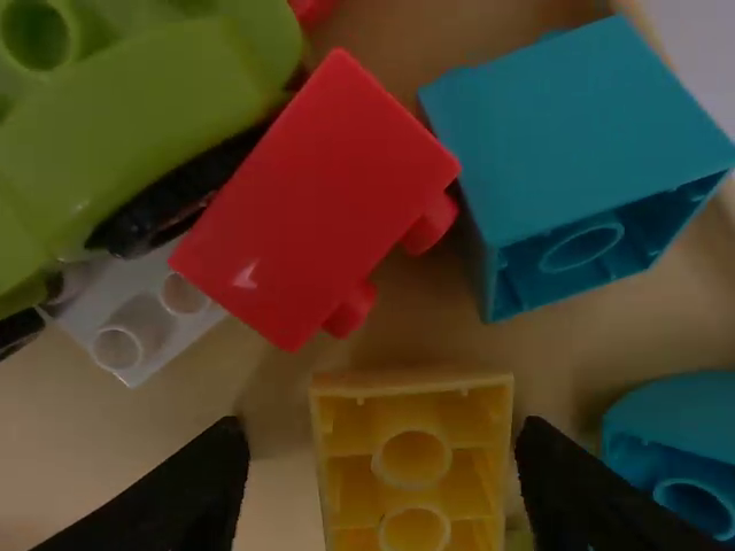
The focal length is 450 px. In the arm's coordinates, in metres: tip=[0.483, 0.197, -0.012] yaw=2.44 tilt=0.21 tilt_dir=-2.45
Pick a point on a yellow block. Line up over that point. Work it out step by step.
Yellow block: pixel (414, 458)
Spot straight below the gripper: (379, 442)
Error right in the picture ≈ 0.005 m
Error up in the picture ≈ 0.007 m (measured parallel to the ground, though from here the point appears below the landing spot)
Picture right, in the arm's axes = (cos(yaw), sin(yaw)) = (cos(2.44), sin(2.44)) = (-0.764, 0.645)
Picture up, in the arm's axes = (-sin(yaw), cos(yaw)) = (-0.645, -0.764)
Move = error right × picture right + error up × picture up = 0.005 × (-0.764, 0.645) + 0.007 × (-0.645, -0.764) = (-0.008, -0.002) m
New position = tip + move = (0.483, 0.197) + (-0.008, -0.002) = (0.475, 0.195) m
Distance to move = √((-0.008)² + (-0.002)²) = 0.008 m
Lined up already (within 0.02 m)? 0.008 < 0.02, so yes
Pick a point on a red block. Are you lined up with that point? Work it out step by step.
Red block: pixel (323, 201)
Spot straight below the gripper: (379, 442)
Error right in the picture ≈ -0.008 m
Error up in the picture ≈ 0.053 m
Picture right, in the arm's axes = (cos(yaw), sin(yaw)) = (cos(2.44), sin(2.44)) = (-0.764, 0.645)
Picture up, in the arm's axes = (-sin(yaw), cos(yaw)) = (-0.645, -0.764)
Move = error right × picture right + error up × picture up = -0.008 × (-0.764, 0.645) + 0.053 × (-0.645, -0.764) = (-0.028, -0.046) m
New position = tip + move = (0.483, 0.197) + (-0.028, -0.046) = (0.455, 0.151) m
Distance to move = √((-0.028)² + (-0.046)²) = 0.054 m
Lined up (within 0.02 m)? 0.054 ≥ 0.02, so no
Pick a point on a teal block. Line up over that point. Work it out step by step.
Teal block: pixel (569, 138)
Spot straight below the gripper: (379, 442)
Error right in the picture ≈ 0.024 m
Error up in the picture ≈ 0.060 m
Picture right, in the arm's axes = (cos(yaw), sin(yaw)) = (cos(2.44), sin(2.44)) = (-0.764, 0.645)
Picture up, in the arm's axes = (-sin(yaw), cos(yaw)) = (-0.645, -0.764)
Move = error right × picture right + error up × picture up = 0.024 × (-0.764, 0.645) + 0.060 × (-0.645, -0.764) = (-0.057, -0.030) m
New position = tip + move = (0.483, 0.197) + (-0.057, -0.030) = (0.426, 0.167) m
Distance to move = √((-0.057)² + (-0.030)²) = 0.064 m
Lined up already (within 0.02 m)? 0.064 ≥ 0.02, so no
